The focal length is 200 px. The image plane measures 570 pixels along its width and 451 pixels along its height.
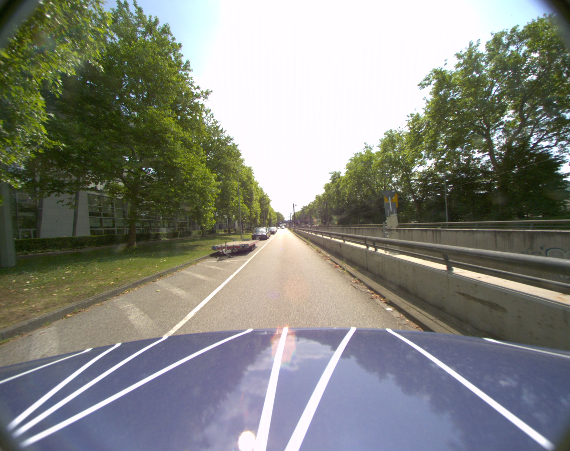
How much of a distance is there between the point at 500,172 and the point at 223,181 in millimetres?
30757

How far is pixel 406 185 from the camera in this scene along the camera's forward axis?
3414 cm

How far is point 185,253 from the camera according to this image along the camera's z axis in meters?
12.9

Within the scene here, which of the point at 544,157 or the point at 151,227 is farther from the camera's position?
the point at 151,227

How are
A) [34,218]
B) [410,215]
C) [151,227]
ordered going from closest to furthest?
[34,218] < [410,215] < [151,227]

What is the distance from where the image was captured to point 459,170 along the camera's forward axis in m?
23.3

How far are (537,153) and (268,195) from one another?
61318 millimetres

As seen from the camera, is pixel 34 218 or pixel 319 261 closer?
pixel 319 261

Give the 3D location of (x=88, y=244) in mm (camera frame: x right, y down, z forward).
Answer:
(-19204, 1644, 19504)

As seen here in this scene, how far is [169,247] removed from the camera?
1662 cm

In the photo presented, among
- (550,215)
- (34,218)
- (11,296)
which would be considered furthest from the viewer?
(34,218)

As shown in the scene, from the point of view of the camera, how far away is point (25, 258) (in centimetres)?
1285

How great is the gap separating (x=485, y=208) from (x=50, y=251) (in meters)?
40.7

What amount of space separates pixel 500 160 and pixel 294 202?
33.9m

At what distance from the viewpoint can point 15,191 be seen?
4891 millimetres

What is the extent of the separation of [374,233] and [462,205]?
12.1m

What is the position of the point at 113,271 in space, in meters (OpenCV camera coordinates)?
(-6.77, 1.72, 7.83)

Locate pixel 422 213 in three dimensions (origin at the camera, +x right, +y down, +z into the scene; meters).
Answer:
(20.55, -2.20, 30.13)

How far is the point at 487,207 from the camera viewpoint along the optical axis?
21.0m

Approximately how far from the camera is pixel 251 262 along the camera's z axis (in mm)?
9418

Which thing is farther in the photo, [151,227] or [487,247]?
[151,227]

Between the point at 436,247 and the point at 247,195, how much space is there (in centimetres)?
3409

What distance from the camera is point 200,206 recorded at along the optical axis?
1472cm
